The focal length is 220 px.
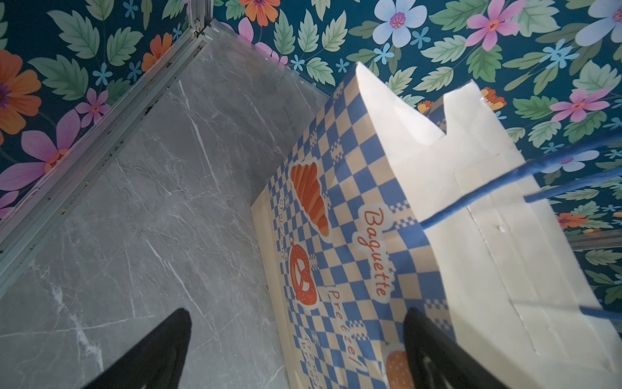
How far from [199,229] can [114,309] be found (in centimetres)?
12.6

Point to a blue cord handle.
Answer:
[487,189]

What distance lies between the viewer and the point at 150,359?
0.240 ft

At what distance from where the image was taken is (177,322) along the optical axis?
8.9cm

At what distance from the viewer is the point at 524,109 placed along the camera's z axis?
443 mm

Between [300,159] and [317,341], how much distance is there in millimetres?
158

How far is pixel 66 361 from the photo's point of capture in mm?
230

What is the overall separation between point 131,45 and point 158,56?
7.9cm

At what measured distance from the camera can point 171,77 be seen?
15.36 inches

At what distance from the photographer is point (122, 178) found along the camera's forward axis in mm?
303

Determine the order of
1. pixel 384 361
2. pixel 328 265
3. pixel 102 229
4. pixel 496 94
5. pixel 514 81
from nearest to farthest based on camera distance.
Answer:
pixel 384 361, pixel 328 265, pixel 102 229, pixel 514 81, pixel 496 94

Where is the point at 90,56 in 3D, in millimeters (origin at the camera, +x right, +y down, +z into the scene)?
(-290, -183, 301)

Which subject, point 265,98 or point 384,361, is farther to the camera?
point 265,98

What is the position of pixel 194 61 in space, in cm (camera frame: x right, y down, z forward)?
(-19.5, -23.6, 40.6)

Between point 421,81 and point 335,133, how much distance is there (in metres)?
0.433

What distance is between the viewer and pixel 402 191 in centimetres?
10.6

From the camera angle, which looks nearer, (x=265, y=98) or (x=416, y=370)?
(x=416, y=370)

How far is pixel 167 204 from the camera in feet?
1.031
